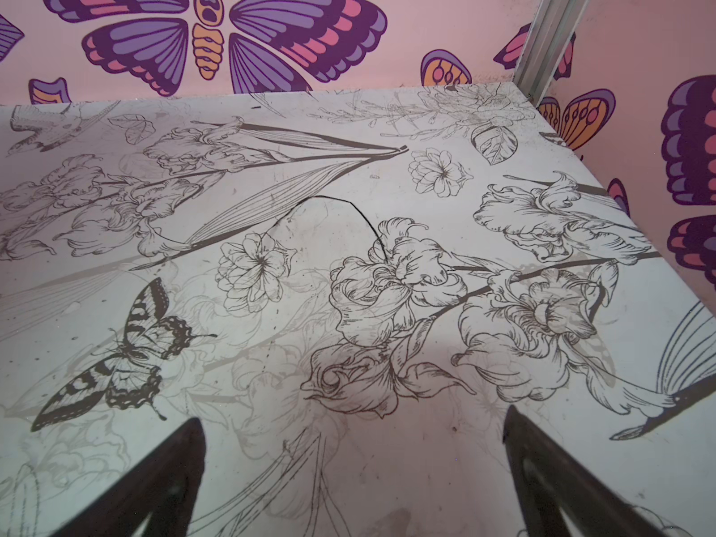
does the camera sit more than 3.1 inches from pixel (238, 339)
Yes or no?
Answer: yes
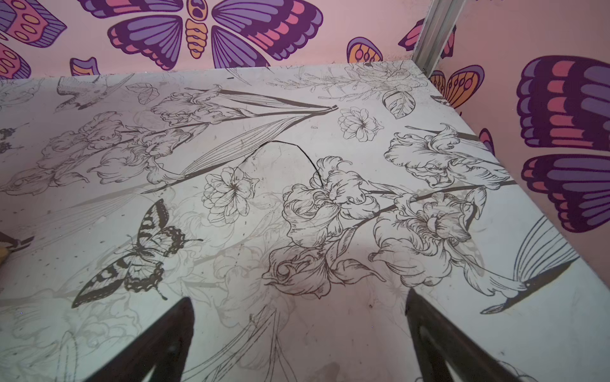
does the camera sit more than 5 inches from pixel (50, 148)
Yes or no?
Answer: yes
